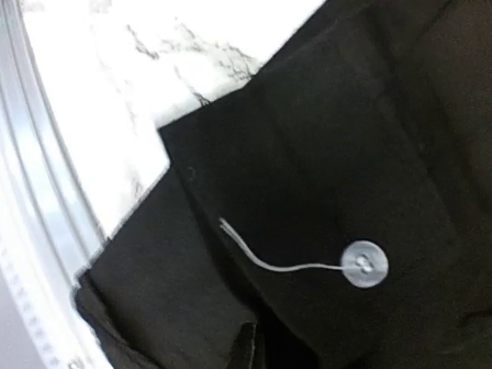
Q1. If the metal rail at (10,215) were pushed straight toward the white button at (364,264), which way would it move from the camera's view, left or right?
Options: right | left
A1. right

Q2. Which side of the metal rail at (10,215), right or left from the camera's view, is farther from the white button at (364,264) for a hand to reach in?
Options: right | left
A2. left

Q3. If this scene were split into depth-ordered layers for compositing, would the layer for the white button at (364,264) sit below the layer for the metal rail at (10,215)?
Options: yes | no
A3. no

